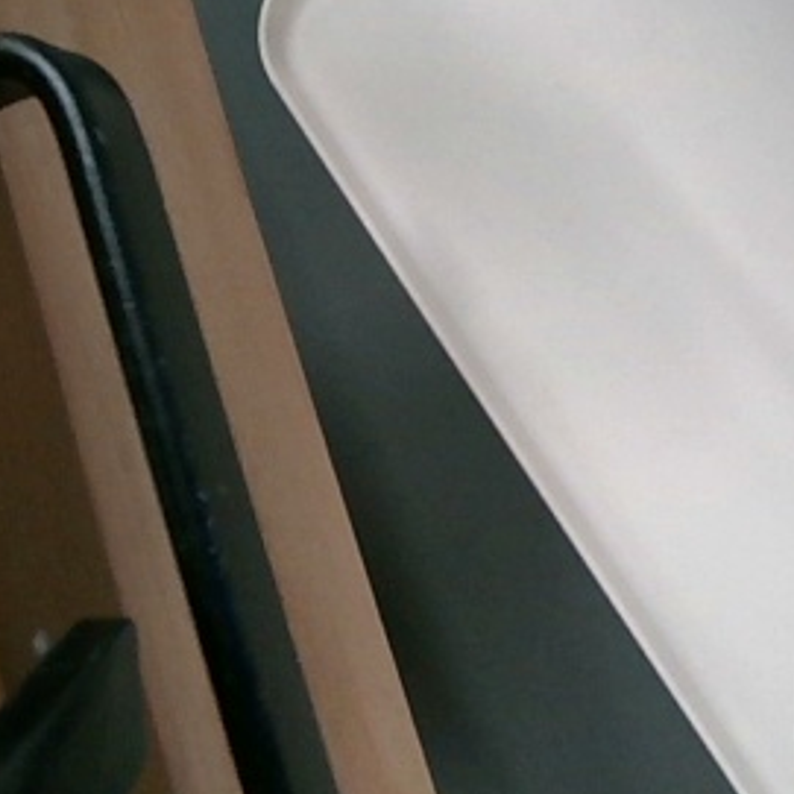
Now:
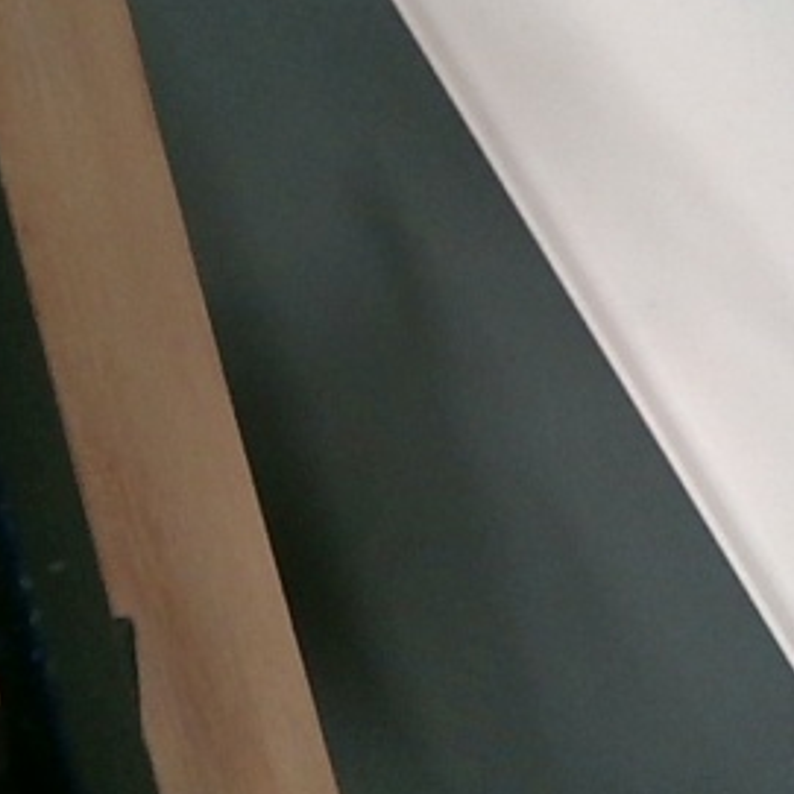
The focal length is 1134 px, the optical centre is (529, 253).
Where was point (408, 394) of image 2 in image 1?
[345, 481]
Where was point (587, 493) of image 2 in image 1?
[503, 560]
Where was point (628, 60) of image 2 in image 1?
[511, 175]
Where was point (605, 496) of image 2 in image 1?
[519, 562]
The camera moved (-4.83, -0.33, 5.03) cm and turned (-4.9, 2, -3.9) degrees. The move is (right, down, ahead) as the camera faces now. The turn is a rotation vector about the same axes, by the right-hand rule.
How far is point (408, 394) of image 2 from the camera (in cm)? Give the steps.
In image 1: (345, 481)
Lens distortion: small
With the camera's turn undone = (345, 481) rotated by (4.9, -2, 3.9) degrees = (295, 369)
Parallax in x = 295 − 408 = -113 px
Pixels from centre = 295 − 529 = -234 px
Depth = (focal length × move right − pixels from centre × move ahead) / parallax = (1134 × (-4.83) − (-234) × 5.03) / (-113) = (-5477.22 − (-1177.02)) / (-113) = -4300.2 / (-113) = 38.1 cm
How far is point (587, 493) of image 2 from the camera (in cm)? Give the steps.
In image 1: (503, 560)
Lens distortion: small
With the camera's turn undone = (503, 560) rotated by (4.9, -2, 3.9) degrees = (447, 455)
Parallax in x = 447 − 587 = -140 px
Pixels from centre = 447 − 529 = -82 px
Depth = (focal length × move right − pixels from centre × move ahead) / parallax = (1134 × (-4.83) − (-82) × 5.03) / (-140) = (-5477.22 − (-412.46)) / (-140) = -5064.76 / (-140) = 36.2 cm
